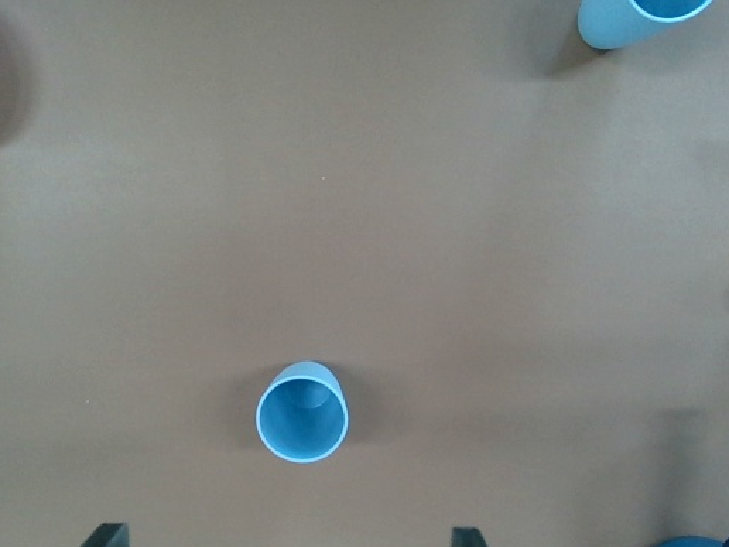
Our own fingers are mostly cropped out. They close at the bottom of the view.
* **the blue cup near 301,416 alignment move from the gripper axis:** 2 cm left; 6 cm down
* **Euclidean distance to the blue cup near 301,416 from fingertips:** 39 cm
